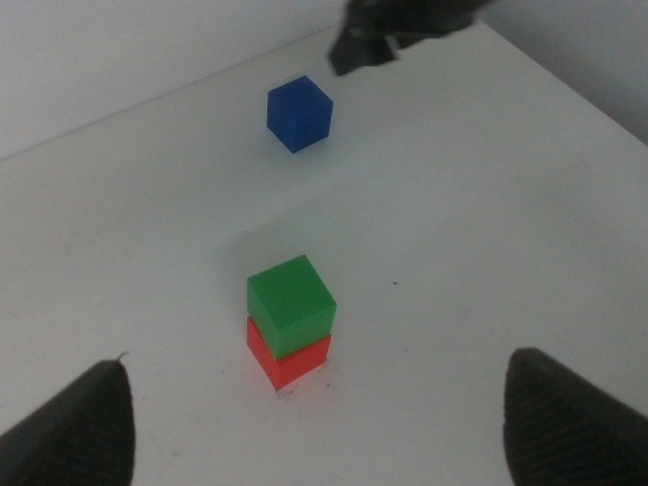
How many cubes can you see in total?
Three cubes
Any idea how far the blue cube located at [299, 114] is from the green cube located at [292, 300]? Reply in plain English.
roughly 25.8 centimeters
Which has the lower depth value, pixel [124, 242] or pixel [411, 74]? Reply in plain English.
That's pixel [124, 242].
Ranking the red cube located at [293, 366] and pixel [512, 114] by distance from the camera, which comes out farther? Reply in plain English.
Pixel [512, 114], I'd say.
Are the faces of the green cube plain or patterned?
Plain
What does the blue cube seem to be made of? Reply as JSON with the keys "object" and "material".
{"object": "blue cube", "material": "plastic"}
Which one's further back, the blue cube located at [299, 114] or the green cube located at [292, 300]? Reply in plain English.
I think the blue cube.
